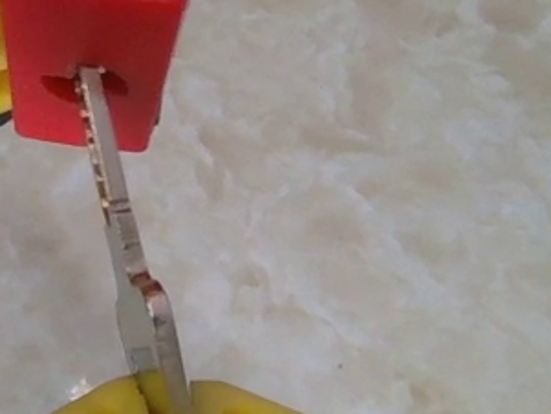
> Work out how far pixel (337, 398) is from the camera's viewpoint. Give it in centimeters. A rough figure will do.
around 34 cm
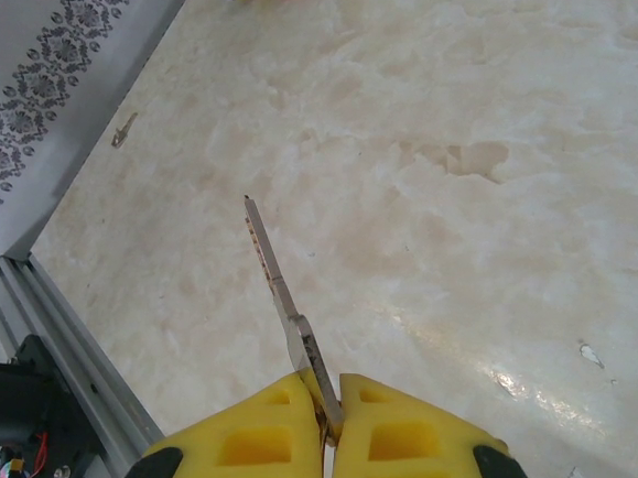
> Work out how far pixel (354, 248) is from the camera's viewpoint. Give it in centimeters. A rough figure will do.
around 30 cm
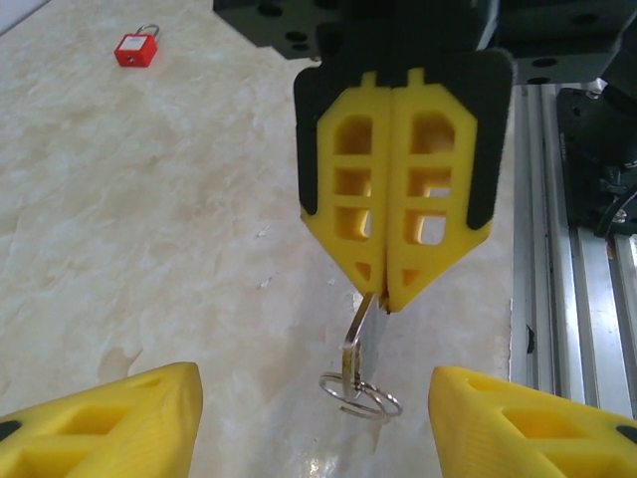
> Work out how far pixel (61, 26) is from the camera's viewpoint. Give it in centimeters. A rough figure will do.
around 57 cm
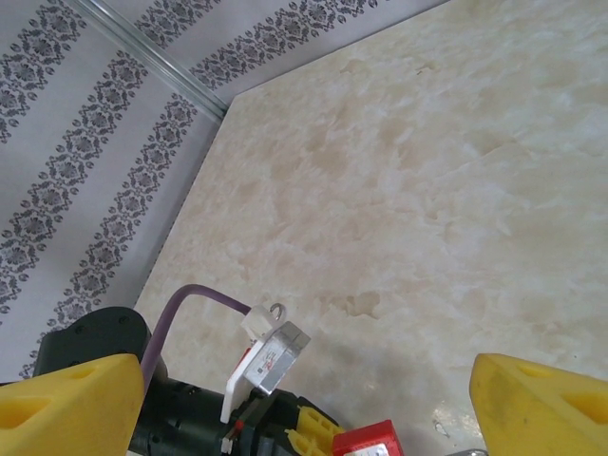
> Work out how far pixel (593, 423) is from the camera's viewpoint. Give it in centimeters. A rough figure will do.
around 6 cm
